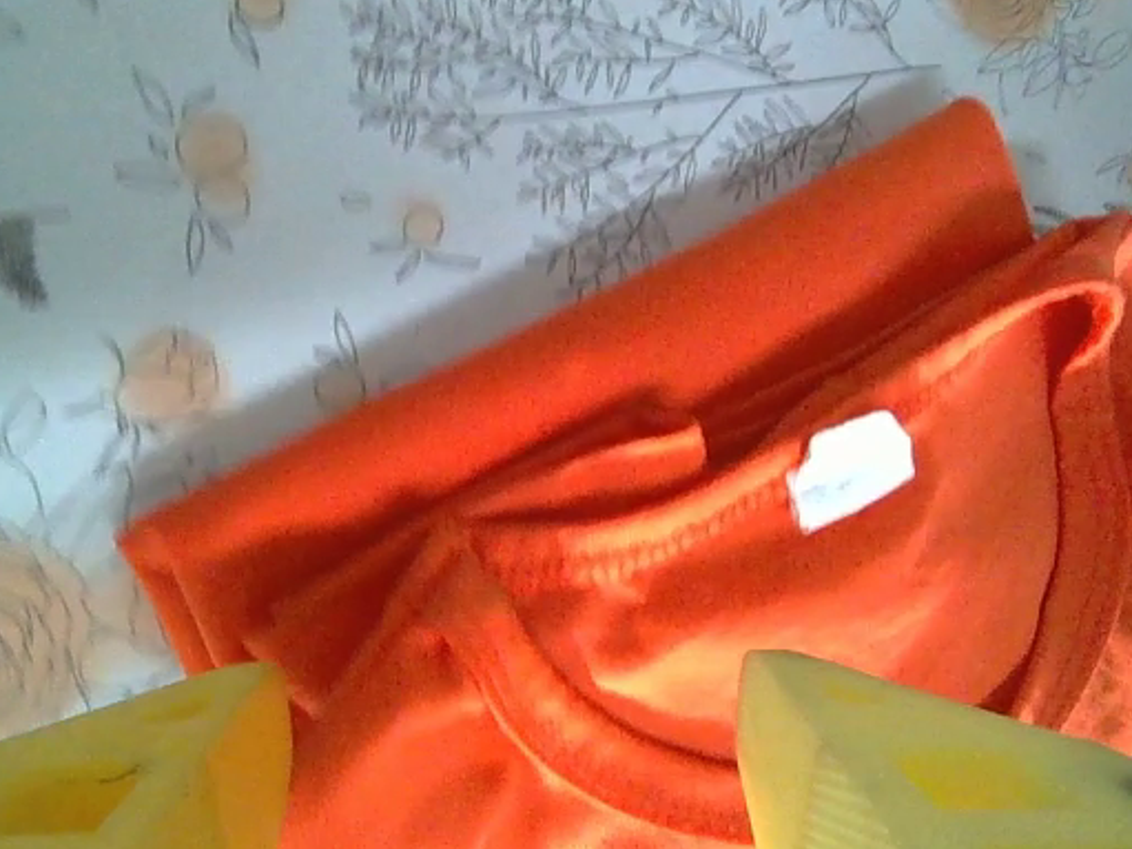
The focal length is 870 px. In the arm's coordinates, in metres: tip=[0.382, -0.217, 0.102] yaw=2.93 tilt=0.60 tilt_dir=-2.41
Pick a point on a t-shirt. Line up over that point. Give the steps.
T-shirt: at (512, 577)
Going straight down, the gripper lands at: (387, 597)
Gap right in the picture ≈ 0.023 m
Gap up in the picture ≈ 0.001 m
Picture right, in the arm's axes = (cos(yaw), sin(yaw)) = (cos(2.93), sin(2.93)) = (-0.978, 0.210)
Picture up, in the arm's axes = (-sin(yaw), cos(yaw)) = (-0.210, -0.978)
Move = gap right × picture right + gap up × picture up = 0.023 × (-0.978, 0.210) + 0.001 × (-0.210, -0.978) = (-0.023, 0.004) m
Target = tip + move = (0.382, -0.217) + (-0.023, 0.004) = (0.359, -0.213) m
Length of the move = √((-0.023)² + 0.004²) = 0.023 m
Lined up to begin with (within 0.02 m)? 0.023 ≥ 0.02, so no
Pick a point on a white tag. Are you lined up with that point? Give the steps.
White tag: at (856, 462)
Going straight down, the gripper lands at: (387, 597)
Gap right in the picture ≈ 0.089 m
Gap up in the picture ≈ 0.020 m
Picture right, in the arm's axes = (cos(yaw), sin(yaw)) = (cos(2.93), sin(2.93)) = (-0.978, 0.210)
Picture up, in the arm's axes = (-sin(yaw), cos(yaw)) = (-0.210, -0.978)
Move = gap right × picture right + gap up × picture up = 0.089 × (-0.978, 0.210) + 0.020 × (-0.210, -0.978) = (-0.091, -0.001) m
Target = tip + move = (0.382, -0.217) + (-0.091, -0.001) = (0.291, -0.218) m
Length of the move = √((-0.091)² + (-0.001)²) = 0.091 m
Lined up (within 0.02 m)? 0.091 ≥ 0.02, so no
